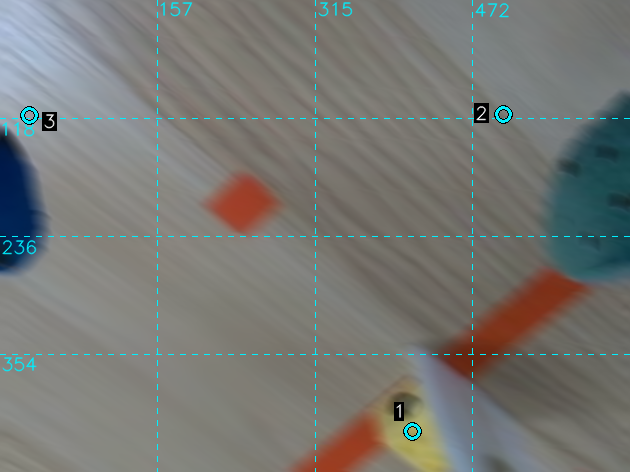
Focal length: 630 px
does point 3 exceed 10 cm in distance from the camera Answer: yes
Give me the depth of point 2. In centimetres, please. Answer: 23.0
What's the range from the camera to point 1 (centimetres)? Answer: 25.8
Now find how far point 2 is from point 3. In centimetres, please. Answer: 16.7
